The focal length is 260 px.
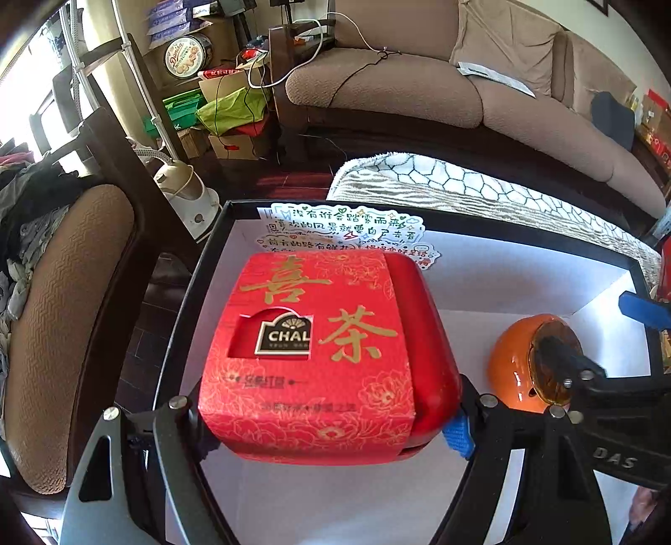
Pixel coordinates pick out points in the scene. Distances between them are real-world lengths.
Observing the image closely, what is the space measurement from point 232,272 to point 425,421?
0.399 ft

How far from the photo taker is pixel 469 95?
535 mm

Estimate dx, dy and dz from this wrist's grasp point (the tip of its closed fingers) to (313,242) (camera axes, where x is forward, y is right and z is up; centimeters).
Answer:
(1.9, -1.2, 5.8)

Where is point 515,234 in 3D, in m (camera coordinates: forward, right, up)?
(0.118, 0.101, 0.026)

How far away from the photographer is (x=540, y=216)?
0.266 metres

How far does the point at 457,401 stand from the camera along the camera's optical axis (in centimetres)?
6.5

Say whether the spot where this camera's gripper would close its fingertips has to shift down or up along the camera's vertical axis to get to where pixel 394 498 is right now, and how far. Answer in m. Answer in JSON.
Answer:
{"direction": "down", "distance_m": 0.129}

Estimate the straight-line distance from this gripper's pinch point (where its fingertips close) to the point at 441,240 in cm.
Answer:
8.3

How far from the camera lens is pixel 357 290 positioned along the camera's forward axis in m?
0.084

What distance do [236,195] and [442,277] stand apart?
876 mm

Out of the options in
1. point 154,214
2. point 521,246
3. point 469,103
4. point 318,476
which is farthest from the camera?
point 469,103

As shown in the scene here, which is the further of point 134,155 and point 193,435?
point 134,155

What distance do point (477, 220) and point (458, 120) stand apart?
0.700 meters

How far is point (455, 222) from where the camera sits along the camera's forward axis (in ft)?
0.394

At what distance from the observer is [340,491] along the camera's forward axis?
14.8cm

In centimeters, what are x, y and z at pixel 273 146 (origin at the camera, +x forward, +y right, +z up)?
(91.5, -24.4, 54.1)

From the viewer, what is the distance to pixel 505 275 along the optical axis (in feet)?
0.499

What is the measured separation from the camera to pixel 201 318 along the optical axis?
111 mm

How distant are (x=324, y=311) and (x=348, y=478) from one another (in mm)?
158

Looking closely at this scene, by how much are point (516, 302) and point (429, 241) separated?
12.0cm

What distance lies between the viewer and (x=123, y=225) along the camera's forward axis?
389mm

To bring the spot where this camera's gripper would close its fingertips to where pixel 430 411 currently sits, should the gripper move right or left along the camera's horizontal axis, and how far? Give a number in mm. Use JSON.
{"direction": "right", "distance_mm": 26}

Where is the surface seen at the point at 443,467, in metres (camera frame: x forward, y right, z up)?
(0.150, 0.084, -0.143)

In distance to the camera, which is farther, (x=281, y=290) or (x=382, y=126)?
(x=382, y=126)

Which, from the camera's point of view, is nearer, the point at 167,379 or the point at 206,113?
the point at 167,379

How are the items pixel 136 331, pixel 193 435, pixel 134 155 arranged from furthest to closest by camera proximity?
1. pixel 136 331
2. pixel 134 155
3. pixel 193 435

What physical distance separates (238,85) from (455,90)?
2.360ft
